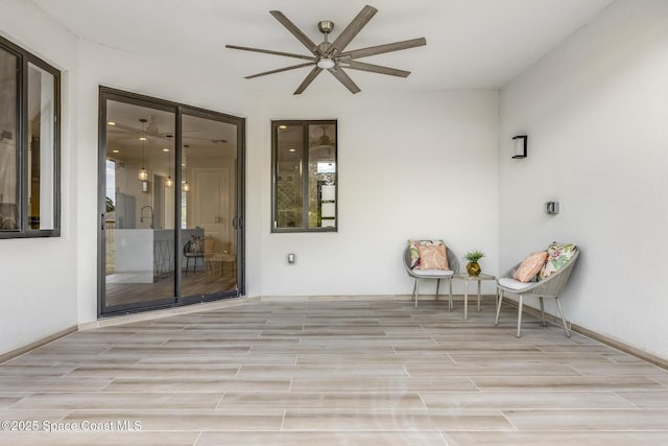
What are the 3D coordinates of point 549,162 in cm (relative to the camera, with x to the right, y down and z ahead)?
(232, -65, 416)

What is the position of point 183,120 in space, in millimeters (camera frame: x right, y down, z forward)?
(-1781, -1208, 4559)

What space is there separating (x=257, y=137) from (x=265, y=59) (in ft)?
3.85

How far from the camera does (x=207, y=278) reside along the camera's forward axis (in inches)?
190

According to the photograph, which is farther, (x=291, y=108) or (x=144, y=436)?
(x=291, y=108)

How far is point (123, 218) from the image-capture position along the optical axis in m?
4.11

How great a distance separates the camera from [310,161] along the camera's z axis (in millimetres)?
5375

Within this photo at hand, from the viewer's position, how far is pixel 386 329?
12.5 ft

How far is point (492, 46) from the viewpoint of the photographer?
13.1 feet

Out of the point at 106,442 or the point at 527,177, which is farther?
the point at 527,177

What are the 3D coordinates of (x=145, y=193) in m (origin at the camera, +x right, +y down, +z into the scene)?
(-2.07, -0.32, 4.25)

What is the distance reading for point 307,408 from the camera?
2.13 m

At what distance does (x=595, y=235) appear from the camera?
344cm

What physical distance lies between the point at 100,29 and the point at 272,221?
2.80 m

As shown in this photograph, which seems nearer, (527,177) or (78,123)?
(78,123)

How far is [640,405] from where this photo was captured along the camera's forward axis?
2.16 meters

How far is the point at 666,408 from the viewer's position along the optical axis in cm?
213

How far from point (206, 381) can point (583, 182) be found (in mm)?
3637

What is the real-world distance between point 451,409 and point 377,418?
0.42m

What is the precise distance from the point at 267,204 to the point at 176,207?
123cm

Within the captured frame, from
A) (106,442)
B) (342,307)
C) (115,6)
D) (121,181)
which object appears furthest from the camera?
(342,307)

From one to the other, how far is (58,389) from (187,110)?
3.20m

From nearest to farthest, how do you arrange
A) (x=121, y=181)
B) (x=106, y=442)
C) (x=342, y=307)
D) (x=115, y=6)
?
(x=106, y=442) < (x=115, y=6) < (x=121, y=181) < (x=342, y=307)
